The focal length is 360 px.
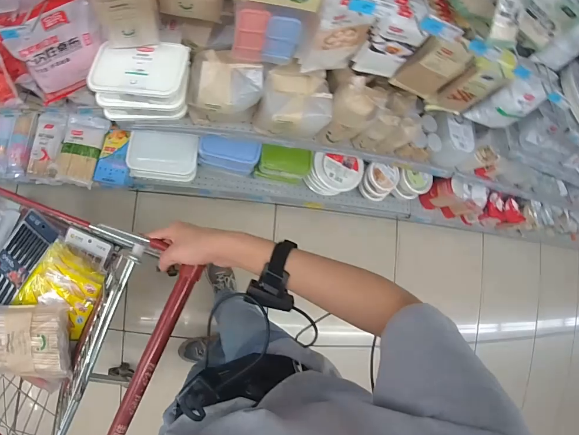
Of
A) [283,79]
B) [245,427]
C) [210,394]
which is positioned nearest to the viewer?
[245,427]

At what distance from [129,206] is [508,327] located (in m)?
2.205

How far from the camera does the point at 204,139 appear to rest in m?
1.191

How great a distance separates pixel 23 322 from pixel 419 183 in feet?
4.726

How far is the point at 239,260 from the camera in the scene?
18.38 inches

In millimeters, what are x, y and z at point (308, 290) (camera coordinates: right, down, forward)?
(25, 91, 452)

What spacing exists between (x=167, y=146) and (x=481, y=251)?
5.358 ft

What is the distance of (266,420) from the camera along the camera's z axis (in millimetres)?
350

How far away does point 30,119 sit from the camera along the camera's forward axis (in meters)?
1.136

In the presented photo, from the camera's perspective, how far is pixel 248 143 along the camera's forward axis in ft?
3.885

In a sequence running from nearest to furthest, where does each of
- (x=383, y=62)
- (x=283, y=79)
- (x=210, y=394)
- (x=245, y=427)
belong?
(x=245, y=427) → (x=210, y=394) → (x=383, y=62) → (x=283, y=79)

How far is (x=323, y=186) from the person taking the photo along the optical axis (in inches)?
54.98

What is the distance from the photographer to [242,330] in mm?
774

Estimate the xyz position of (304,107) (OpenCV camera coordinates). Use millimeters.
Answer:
(45, -286, 918)

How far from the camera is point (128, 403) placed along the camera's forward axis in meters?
0.435

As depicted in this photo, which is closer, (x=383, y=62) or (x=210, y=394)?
(x=210, y=394)

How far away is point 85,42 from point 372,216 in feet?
4.354

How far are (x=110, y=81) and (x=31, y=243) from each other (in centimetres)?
45.1

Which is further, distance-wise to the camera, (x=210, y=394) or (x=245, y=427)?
(x=210, y=394)

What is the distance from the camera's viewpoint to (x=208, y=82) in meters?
0.871

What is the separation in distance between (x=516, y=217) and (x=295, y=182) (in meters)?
1.097

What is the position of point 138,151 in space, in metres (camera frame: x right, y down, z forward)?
(-0.535, -0.244, 1.206)

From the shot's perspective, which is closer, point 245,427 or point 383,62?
point 245,427
